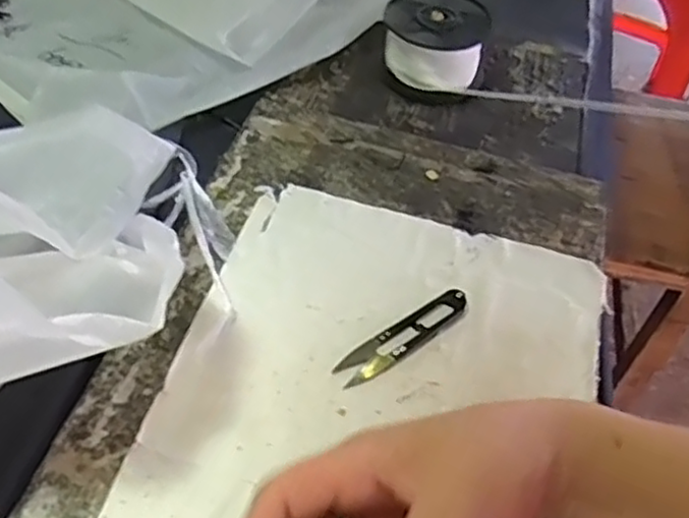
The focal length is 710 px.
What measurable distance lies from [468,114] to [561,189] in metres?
0.111

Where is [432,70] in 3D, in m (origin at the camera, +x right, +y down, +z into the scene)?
(0.076, -0.164, 0.614)

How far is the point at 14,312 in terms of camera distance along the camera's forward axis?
0.917 ft

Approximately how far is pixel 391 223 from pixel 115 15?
1.117 ft

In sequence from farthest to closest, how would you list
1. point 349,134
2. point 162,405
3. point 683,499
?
point 349,134, point 162,405, point 683,499

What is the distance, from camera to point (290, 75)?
2.103 feet

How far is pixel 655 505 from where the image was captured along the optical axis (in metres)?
0.326

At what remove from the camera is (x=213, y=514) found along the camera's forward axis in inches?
15.26

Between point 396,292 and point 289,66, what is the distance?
257 millimetres

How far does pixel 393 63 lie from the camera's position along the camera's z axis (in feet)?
2.102

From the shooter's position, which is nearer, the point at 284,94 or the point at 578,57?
the point at 284,94

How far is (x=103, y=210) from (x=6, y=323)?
12.7 cm

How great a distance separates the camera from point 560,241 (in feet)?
1.742

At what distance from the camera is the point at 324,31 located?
2.183ft

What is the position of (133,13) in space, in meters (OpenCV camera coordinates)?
(-0.194, -0.226, 0.652)

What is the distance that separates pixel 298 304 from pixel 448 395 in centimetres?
11.4

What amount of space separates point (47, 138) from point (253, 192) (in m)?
0.166

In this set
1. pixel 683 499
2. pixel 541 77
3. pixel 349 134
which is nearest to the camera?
pixel 683 499

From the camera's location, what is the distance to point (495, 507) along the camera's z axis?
0.293 m

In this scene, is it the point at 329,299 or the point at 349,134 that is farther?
the point at 349,134

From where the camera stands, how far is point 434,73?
2.017ft

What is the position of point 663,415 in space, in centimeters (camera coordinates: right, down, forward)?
(58.5, 28.7, 131.9)

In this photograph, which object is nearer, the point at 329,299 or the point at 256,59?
the point at 329,299
